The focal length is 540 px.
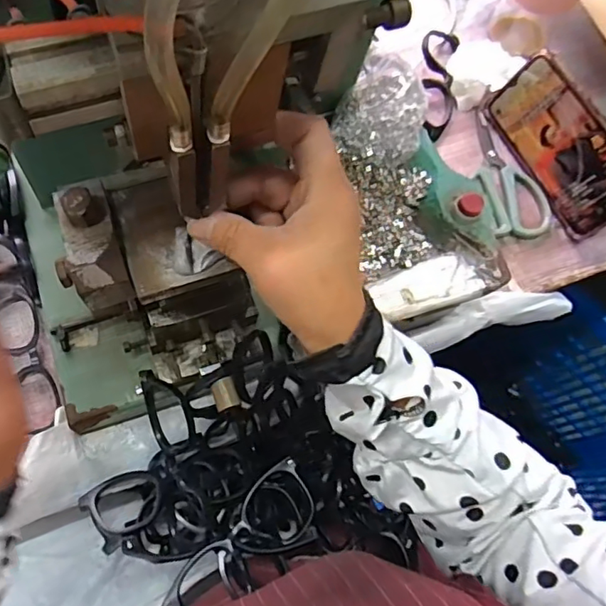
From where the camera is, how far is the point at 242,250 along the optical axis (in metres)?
0.27

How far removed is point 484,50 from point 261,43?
52.2 cm

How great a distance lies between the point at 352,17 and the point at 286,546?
1.164 feet

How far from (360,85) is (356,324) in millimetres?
297

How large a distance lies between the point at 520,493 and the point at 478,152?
14.71 inches

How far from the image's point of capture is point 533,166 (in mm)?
589

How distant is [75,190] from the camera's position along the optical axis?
0.913 ft

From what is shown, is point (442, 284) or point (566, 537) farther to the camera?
point (442, 284)

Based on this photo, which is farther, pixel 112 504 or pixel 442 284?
pixel 112 504

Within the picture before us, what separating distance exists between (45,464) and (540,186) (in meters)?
0.52

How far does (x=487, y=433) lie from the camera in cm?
34.3

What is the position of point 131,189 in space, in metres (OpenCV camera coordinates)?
(-0.105, -0.069, 0.308)

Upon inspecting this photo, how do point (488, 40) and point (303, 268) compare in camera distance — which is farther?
point (488, 40)

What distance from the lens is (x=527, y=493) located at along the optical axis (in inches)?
13.38

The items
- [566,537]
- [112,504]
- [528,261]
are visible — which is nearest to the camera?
[566,537]

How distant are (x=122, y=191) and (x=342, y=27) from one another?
0.16 meters

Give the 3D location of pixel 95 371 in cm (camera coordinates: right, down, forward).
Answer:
(-16.5, 5.2, 40.5)

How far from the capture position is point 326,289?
0.27 m

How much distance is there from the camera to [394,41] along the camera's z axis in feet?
2.04

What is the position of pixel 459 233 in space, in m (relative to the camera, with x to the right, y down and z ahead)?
(0.118, -0.059, 0.475)

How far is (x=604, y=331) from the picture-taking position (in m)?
0.98

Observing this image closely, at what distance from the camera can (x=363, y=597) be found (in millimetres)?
299

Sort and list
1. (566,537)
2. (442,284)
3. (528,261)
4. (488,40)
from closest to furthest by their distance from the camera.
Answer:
(566,537) < (442,284) < (528,261) < (488,40)
